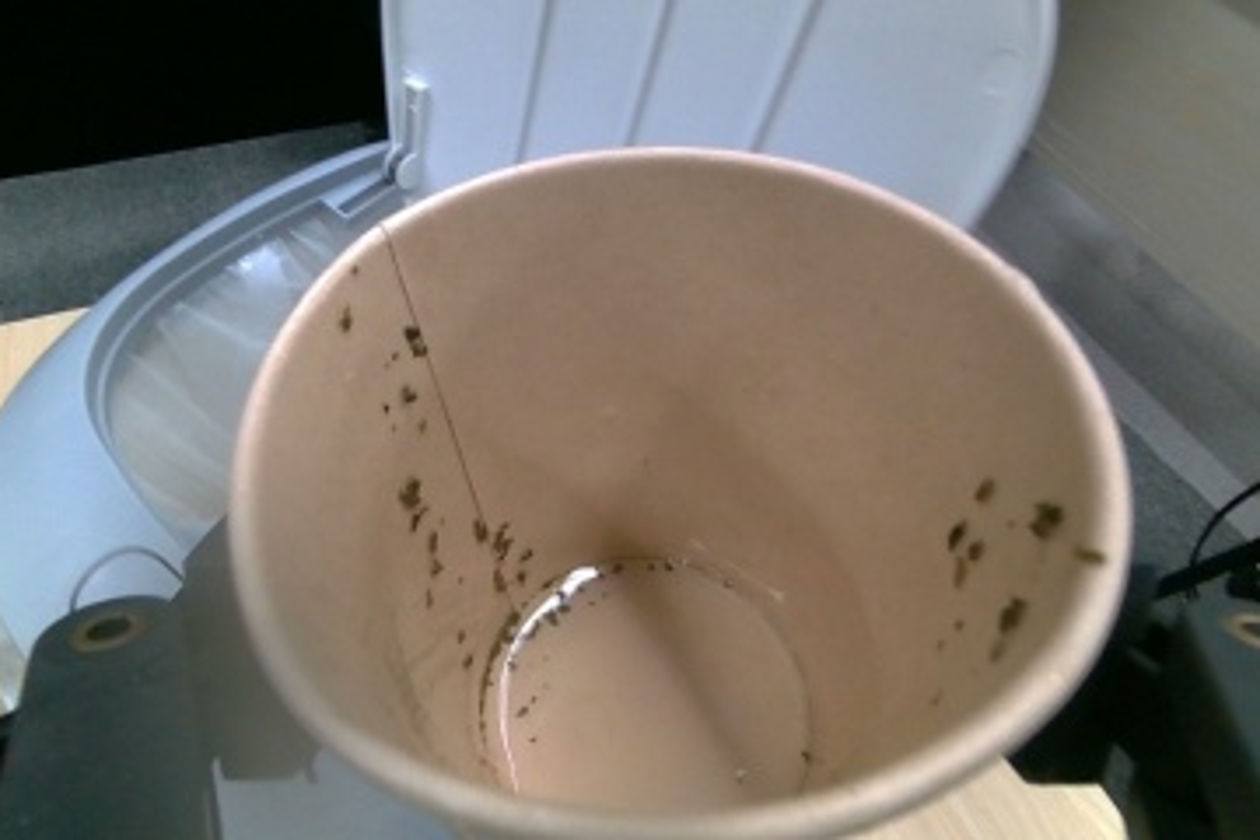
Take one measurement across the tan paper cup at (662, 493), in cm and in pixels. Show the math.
Physical size ≈ 7.7 cm
Edge pixels: (232, 493), (1128, 493)
Apparent size = 1128 - 232 = 896 px
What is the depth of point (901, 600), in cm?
9.7
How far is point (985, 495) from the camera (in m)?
0.082
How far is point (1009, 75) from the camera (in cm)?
14.4
